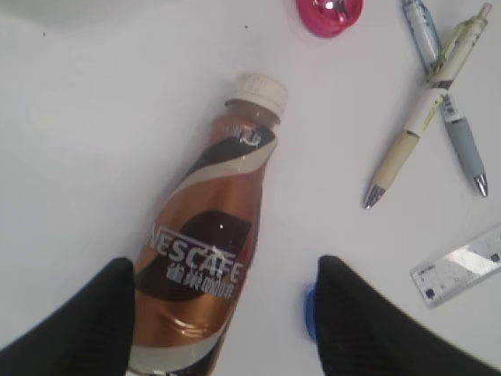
What is the fingertip distance to the ruler @ (449,276)? A rough figure will do. Tell me briefly.
Answer:
About 23 cm straight-line.
Work out how much the end effector should move sideways and vertically to point at the pen @ (452,57). A rough figure will do. Tell me briefly.
Answer:
You'd go 14 cm to the right and 4 cm up.
Advance the TCP 8.4 cm along its approach direction: would it remain short of the pen @ (452,57)?
Answer:
Yes
